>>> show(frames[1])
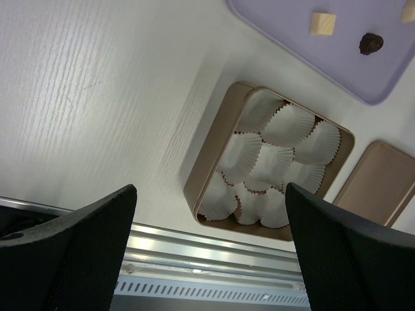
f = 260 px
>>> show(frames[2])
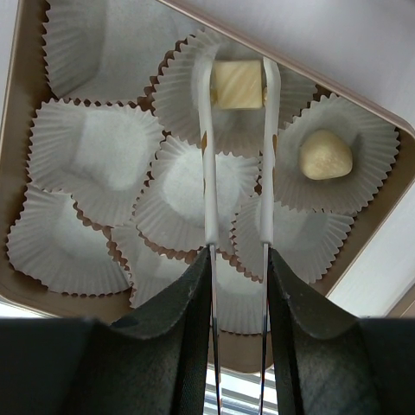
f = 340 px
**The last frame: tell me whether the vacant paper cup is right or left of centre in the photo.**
left

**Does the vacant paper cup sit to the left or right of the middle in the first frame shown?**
right

